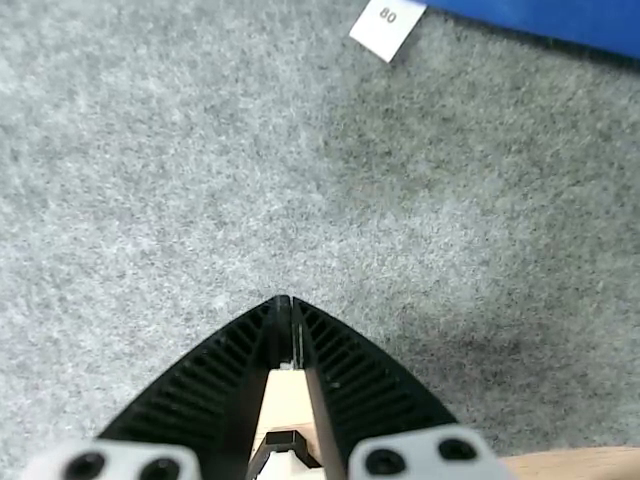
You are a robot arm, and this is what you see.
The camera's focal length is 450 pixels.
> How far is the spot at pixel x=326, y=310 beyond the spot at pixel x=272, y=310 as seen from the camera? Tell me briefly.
45 millimeters more distance.
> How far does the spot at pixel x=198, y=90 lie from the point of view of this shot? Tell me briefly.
Maybe 137 millimeters.
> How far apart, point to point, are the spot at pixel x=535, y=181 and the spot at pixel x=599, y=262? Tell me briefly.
About 40 millimeters, straight-line.
